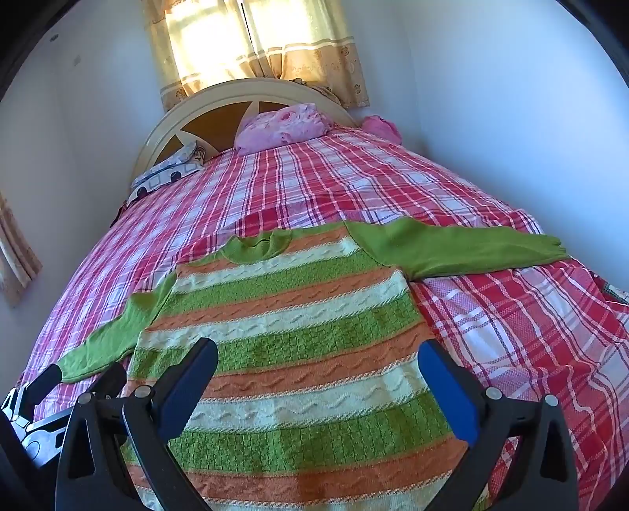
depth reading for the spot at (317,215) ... 48.8 centimeters
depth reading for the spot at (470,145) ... 126.0 centimeters
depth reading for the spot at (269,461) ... 16.8 centimeters
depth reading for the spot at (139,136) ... 130.9 centimeters
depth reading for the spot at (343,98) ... 147.1 centimeters
